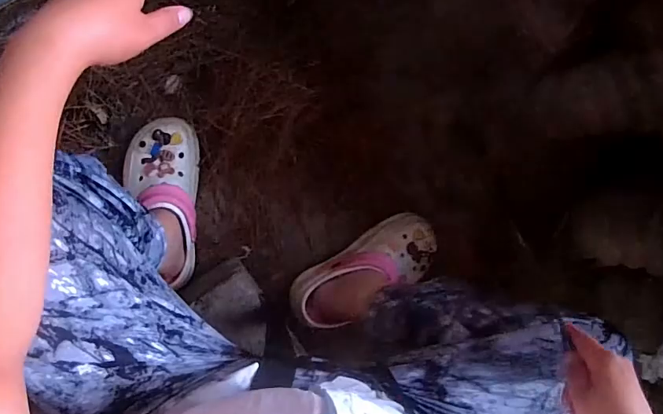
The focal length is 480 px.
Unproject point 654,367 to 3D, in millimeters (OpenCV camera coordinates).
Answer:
(638, 310, 749)

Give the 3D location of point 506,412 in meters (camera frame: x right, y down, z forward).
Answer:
(0.192, 0.220, 0.464)

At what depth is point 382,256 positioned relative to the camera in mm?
723

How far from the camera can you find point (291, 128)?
69.7 cm

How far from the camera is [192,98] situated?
701 mm

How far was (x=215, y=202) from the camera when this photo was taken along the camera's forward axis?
0.741m

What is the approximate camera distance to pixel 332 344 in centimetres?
75.9

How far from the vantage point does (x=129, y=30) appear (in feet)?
0.861

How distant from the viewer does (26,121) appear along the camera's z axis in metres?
0.214

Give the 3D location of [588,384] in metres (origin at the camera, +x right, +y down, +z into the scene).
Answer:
(0.219, 0.148, 0.345)

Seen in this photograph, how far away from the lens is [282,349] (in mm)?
449

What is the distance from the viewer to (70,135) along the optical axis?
2.182 ft
